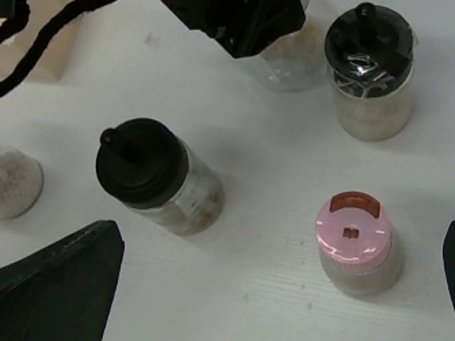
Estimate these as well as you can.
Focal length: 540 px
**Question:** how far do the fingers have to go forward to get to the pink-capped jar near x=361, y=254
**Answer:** I'd say 0.088 metres.

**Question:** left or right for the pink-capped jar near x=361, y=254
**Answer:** Right, I think.

